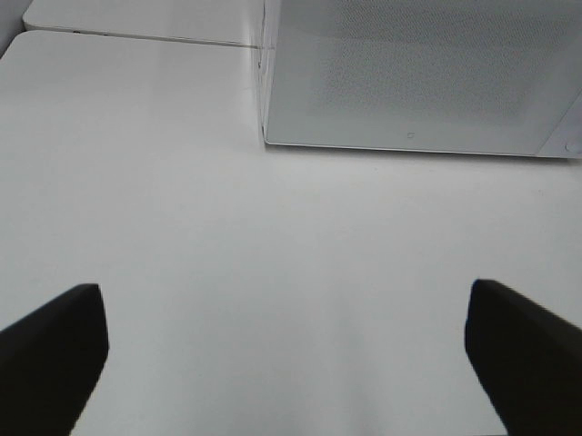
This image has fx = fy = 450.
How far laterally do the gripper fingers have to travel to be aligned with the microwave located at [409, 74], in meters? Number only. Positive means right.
0.134
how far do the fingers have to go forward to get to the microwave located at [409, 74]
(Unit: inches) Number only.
15.4
